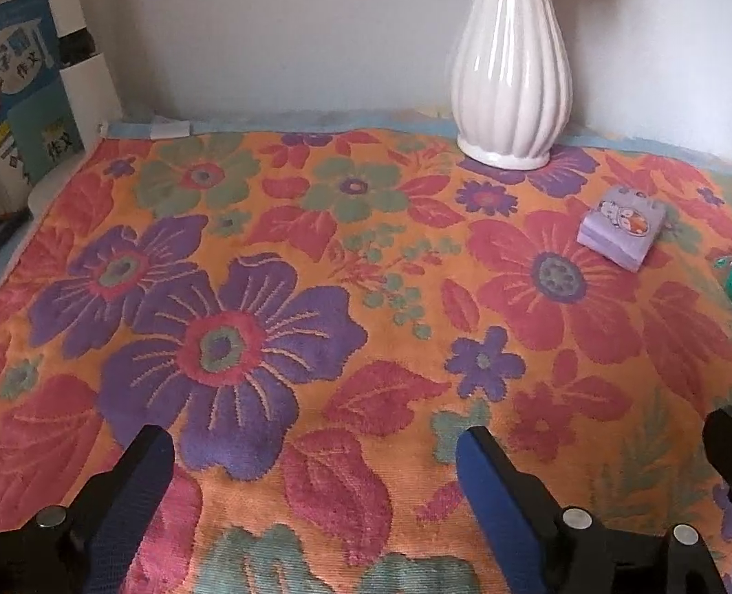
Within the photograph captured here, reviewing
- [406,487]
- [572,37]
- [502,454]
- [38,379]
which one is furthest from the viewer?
[572,37]

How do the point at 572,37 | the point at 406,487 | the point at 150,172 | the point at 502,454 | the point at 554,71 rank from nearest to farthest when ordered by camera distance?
1. the point at 502,454
2. the point at 406,487
3. the point at 554,71
4. the point at 150,172
5. the point at 572,37

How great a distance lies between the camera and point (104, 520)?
0.062 metres

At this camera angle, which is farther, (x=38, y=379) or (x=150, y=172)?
(x=150, y=172)

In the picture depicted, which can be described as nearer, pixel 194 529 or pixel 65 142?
pixel 194 529

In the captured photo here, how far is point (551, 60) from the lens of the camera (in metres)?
0.224

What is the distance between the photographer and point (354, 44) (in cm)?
33.9

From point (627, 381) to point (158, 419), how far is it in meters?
0.191

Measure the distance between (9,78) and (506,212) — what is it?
17.05 inches

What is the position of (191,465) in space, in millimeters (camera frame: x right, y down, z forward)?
(-60, 59, 130)

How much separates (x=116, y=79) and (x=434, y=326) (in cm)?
41.4

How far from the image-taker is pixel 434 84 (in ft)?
1.191

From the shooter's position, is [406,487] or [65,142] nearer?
[406,487]

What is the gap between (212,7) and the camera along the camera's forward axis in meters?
0.308

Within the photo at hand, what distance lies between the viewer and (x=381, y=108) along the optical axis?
38.0 centimetres

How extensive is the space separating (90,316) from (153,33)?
1.026 feet

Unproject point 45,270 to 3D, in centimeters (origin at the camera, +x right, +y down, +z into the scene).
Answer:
(-19.9, -1.9, 21.0)

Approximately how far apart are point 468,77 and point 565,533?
264mm

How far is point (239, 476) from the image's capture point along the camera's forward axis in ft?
0.420

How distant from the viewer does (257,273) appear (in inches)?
7.99

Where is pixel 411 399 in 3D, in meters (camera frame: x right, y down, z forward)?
(0.017, 0.037, 0.152)

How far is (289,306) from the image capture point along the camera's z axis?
0.185 metres

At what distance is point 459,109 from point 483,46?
1.99 inches
